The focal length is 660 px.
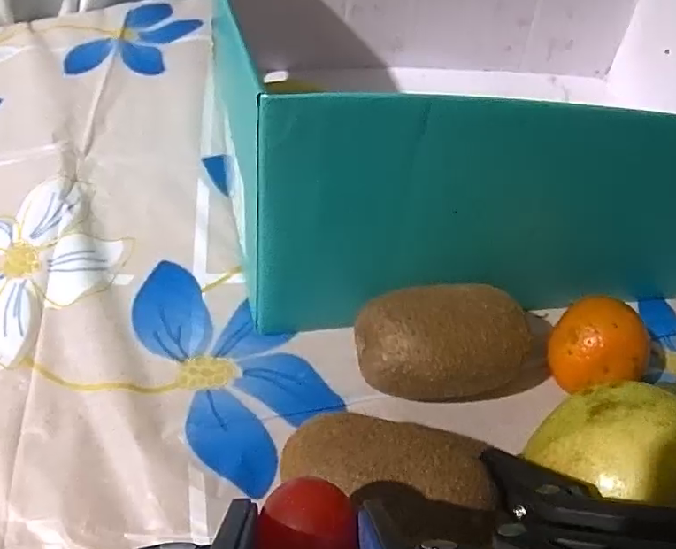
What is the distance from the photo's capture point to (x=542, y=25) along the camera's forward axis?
404 millimetres

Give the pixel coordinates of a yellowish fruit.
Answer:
[288,83]

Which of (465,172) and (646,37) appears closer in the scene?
(465,172)

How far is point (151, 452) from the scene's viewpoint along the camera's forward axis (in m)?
0.22

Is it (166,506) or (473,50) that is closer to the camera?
(166,506)

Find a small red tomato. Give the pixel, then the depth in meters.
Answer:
[305,542], 0.125 meters

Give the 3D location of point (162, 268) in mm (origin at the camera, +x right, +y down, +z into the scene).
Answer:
(-75, -3, 278)

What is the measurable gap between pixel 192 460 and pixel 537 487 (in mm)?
117

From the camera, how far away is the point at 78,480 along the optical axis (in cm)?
20.8

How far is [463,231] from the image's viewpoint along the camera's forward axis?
9.21 inches

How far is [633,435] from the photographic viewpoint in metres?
0.18

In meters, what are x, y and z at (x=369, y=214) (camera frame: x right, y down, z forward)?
(0.010, -0.020, 0.220)

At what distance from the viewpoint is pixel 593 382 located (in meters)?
0.23

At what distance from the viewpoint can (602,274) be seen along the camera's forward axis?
0.889ft

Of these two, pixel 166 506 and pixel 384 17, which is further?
pixel 384 17

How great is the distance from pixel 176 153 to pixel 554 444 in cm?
23.4

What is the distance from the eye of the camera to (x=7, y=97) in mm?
362

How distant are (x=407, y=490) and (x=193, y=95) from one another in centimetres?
27.1

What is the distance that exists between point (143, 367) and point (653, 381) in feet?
0.70
